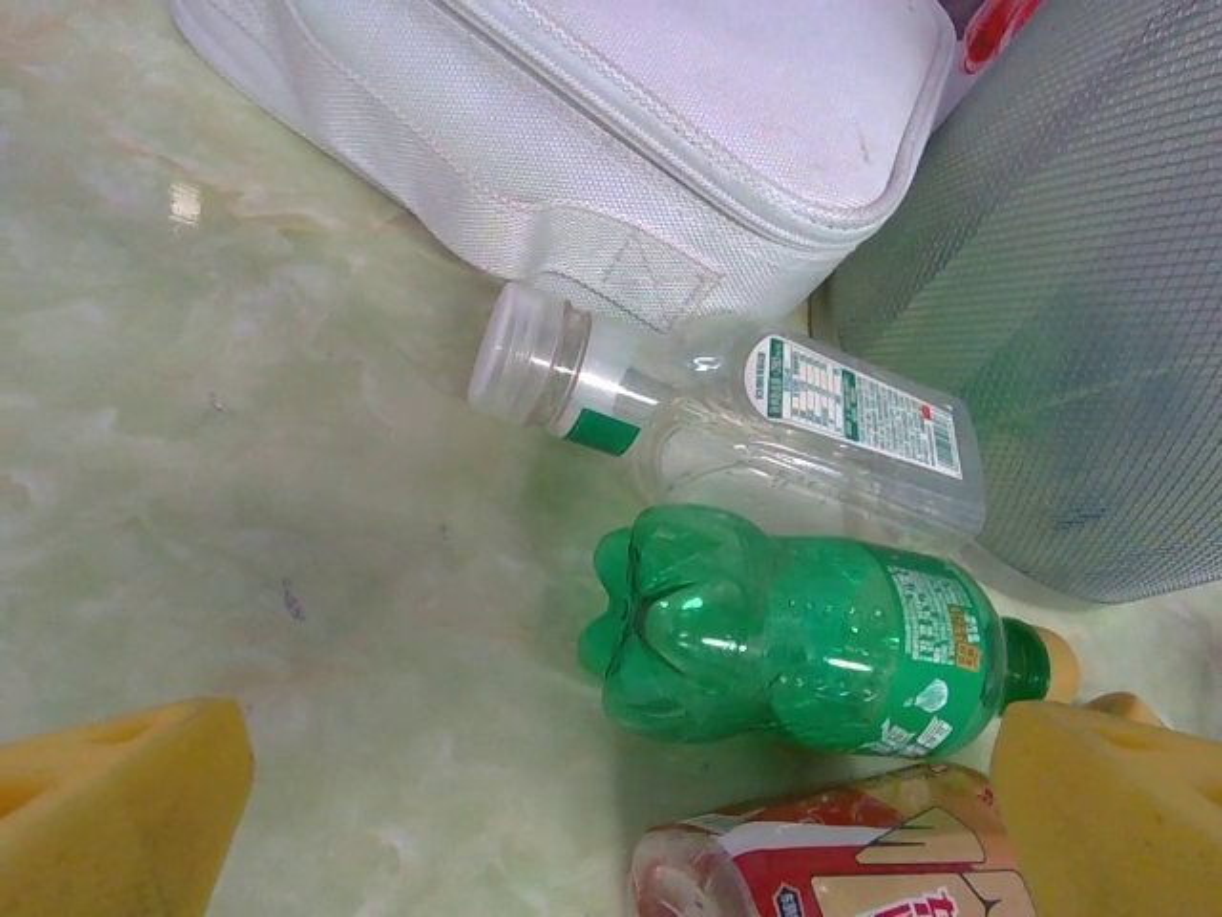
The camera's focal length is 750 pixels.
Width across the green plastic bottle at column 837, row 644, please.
Around 5.5 centimetres across.
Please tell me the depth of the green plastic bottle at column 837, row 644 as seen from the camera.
About 18.7 centimetres from the camera.
